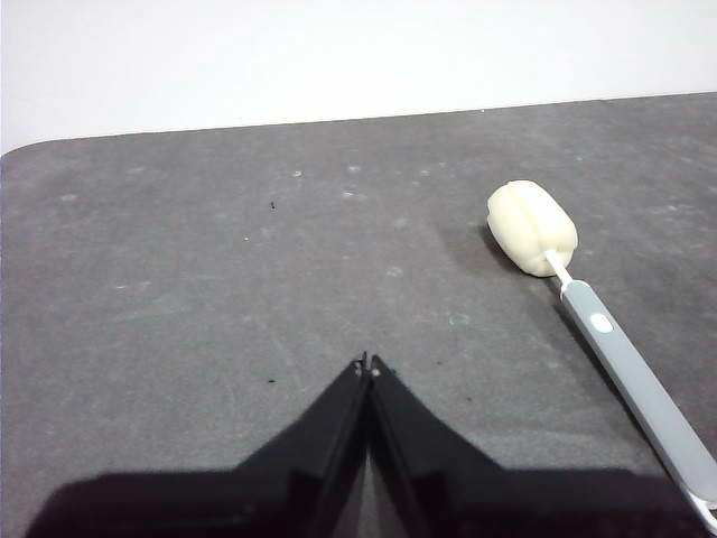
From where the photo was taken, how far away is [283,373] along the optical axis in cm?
30.3

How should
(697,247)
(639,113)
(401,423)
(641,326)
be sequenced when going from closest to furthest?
1. (401,423)
2. (641,326)
3. (697,247)
4. (639,113)

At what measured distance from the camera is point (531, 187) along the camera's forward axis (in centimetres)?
40.2

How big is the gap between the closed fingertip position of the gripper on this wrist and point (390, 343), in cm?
19.4

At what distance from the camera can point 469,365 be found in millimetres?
306

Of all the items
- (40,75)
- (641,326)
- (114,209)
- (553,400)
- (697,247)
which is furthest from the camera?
(40,75)

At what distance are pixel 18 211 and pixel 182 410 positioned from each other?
1.153 ft

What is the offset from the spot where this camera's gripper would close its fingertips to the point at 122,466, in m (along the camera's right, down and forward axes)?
(-0.119, 0.069, 0.117)

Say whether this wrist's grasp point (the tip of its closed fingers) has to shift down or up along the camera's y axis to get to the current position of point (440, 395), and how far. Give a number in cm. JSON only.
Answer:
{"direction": "down", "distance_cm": 4.4}

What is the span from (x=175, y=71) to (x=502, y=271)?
1.668ft

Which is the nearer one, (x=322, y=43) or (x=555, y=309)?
(x=555, y=309)

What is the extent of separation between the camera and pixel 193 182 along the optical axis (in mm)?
556

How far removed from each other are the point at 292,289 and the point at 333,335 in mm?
63

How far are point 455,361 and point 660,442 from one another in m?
0.111

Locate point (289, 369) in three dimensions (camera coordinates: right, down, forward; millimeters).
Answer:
(-47, 60, 306)

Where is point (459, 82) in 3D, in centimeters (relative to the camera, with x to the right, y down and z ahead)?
(13.2, -26.6, 72.4)

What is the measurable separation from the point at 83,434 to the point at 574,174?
19.95 inches

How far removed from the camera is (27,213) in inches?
19.44

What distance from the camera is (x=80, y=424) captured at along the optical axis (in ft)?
0.894

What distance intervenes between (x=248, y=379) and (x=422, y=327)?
0.117m

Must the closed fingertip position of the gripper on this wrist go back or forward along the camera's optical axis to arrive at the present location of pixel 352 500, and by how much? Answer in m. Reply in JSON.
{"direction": "back", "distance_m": 0.026}

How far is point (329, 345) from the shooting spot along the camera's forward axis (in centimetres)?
32.3

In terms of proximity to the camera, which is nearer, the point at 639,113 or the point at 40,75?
the point at 40,75

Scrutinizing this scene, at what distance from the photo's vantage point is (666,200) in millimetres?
498

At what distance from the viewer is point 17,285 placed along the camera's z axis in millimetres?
389

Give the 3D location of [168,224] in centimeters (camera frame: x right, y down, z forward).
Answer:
(-18.3, -4.1, 47.0)

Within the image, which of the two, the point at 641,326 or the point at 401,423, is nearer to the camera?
the point at 401,423
